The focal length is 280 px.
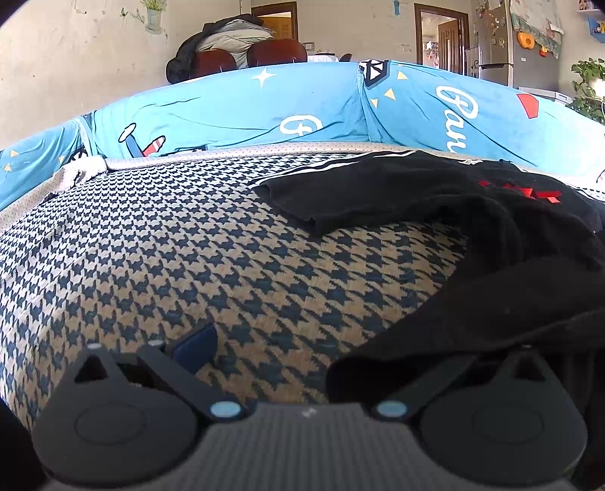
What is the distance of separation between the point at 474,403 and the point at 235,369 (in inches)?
4.46

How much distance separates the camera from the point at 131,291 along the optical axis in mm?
187

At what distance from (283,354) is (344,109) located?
438 mm

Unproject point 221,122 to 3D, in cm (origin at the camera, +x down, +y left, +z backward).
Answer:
(-27.0, 16.9, -48.3)

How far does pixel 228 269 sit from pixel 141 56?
167.2 centimetres

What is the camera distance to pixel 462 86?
386mm

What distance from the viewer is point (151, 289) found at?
0.190 meters

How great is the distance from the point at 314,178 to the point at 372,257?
0.148m

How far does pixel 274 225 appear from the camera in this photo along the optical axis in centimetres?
26.0

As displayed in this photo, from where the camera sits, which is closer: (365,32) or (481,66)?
(481,66)

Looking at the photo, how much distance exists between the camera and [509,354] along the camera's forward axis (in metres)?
0.078

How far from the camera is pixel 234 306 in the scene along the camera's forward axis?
0.173 metres

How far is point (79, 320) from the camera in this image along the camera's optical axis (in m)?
0.157

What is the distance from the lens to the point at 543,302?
0.095 metres

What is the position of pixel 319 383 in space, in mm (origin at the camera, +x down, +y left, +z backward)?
(58, -5, -125)

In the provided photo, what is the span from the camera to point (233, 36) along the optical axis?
118.6 cm

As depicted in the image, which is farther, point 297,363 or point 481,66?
point 481,66

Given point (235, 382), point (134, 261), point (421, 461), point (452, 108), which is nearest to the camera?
point (421, 461)

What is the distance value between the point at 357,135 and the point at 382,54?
3.933 meters

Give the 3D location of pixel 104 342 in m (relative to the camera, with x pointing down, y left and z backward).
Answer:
(0.053, 0.132, -0.143)

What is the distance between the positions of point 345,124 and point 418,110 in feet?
0.445

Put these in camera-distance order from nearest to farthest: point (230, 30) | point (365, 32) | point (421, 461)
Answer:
1. point (421, 461)
2. point (230, 30)
3. point (365, 32)

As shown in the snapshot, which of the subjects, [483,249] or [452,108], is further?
[452,108]
